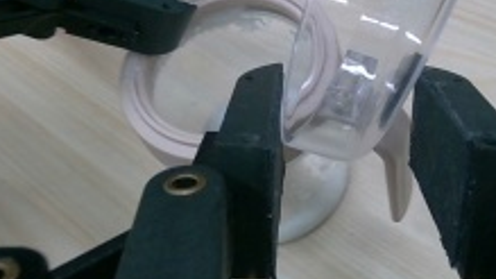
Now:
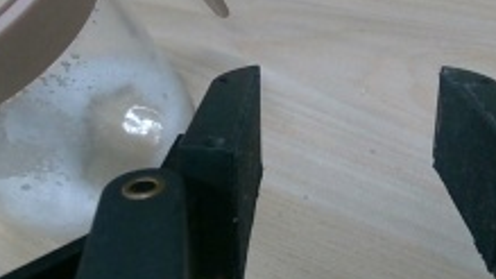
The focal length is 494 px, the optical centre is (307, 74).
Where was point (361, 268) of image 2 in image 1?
out of view
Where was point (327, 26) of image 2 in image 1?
[494, 74]
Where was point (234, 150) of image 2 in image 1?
on the gripper
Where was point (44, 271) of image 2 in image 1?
on the gripper
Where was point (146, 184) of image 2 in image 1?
on the gripper
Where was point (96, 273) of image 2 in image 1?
on the gripper
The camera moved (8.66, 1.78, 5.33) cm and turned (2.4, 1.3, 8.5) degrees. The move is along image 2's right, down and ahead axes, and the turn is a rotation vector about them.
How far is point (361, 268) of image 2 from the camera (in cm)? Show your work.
Same point in image 1: out of view, so can't triangulate
Depth by eye ≈ 15.4 cm
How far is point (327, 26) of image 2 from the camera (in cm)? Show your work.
Same point in image 1: (494, 74)
Lens distortion: small
With the camera's turn undone = (494, 74) rotated by (-2.4, -1.3, -8.5) degrees = (481, 68)
Shift in x = 481 − 327 = 154 px
Pixels from centre = 481 − 307 = 174 px
Depth = (focal length × move right − pixels from centre × move ahead) ÷ shift = (494 × 8.66 − 174 × 5.33) ÷ 154 = (4278.04 − 927.42) ÷ 154 = 3350.62 ÷ 154 = 21.8 cm
